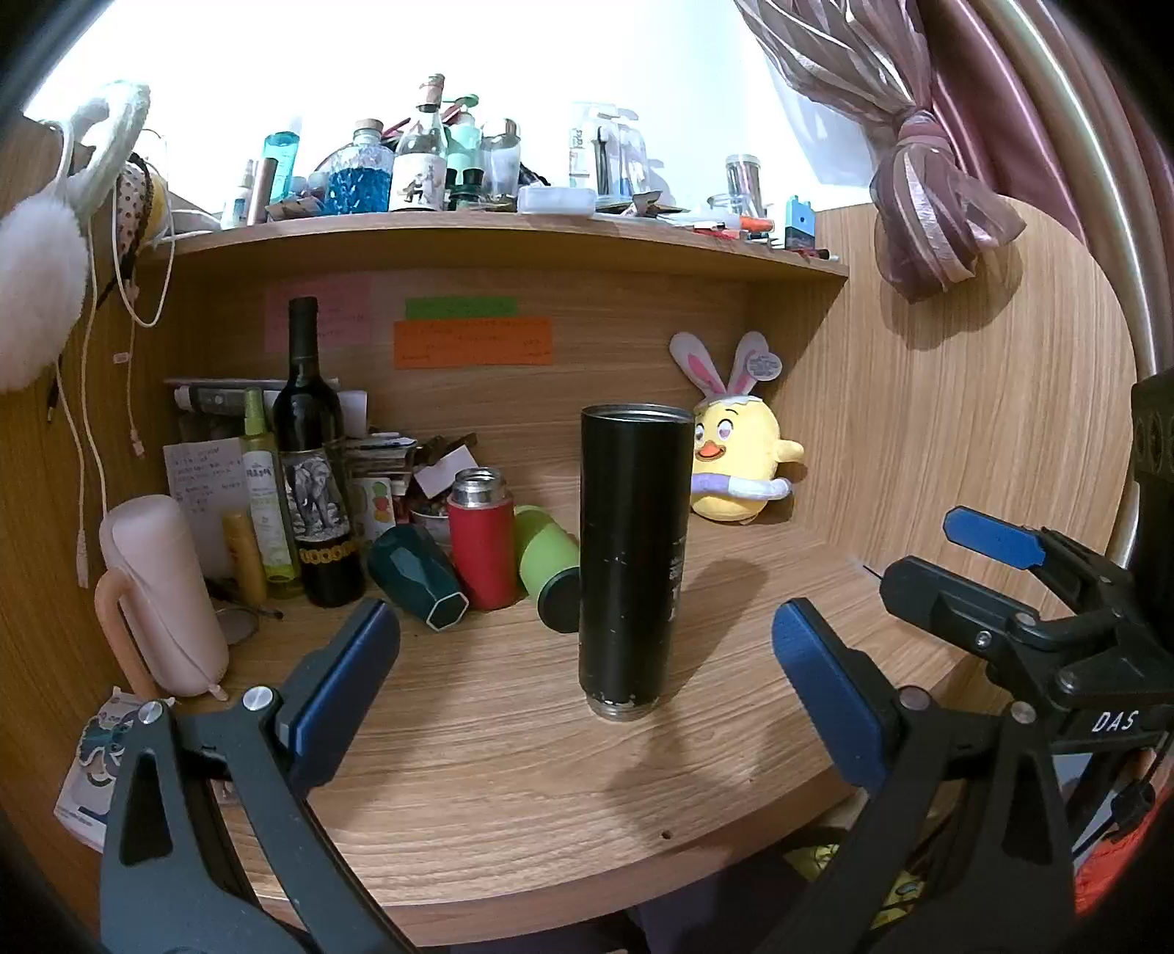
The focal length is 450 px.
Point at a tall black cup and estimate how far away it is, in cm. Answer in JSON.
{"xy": [637, 448], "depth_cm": 22.0}
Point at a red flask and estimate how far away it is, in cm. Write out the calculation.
Location: (478, 501)
Endpoints: (451, 540), (513, 537)
Span in pixels = sqrt((513 - 451)^2 + (540 - 537)^2) = 62 px
Actual span: about 5.5 cm
Distance = focal length * actual span / span in pixels = 450 * 5.5 / 62 = 39.9 cm
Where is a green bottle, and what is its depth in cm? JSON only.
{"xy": [258, 445], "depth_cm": 34.3}
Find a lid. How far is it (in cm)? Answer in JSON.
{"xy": [254, 398], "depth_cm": 33.7}
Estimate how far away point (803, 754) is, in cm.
23.3
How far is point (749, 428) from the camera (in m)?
0.57
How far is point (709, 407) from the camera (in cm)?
60.5
